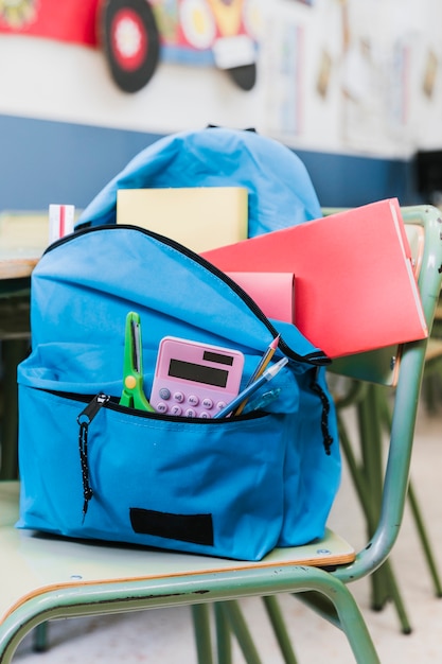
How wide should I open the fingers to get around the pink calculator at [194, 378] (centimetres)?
Approximately 8.4 centimetres.
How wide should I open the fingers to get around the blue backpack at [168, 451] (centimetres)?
Approximately 29.4 centimetres.
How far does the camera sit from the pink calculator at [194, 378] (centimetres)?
It's about 110.7 centimetres away.
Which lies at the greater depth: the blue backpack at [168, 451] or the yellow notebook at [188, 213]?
That's the yellow notebook.
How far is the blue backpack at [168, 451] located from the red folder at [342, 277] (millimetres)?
approx 257 millimetres
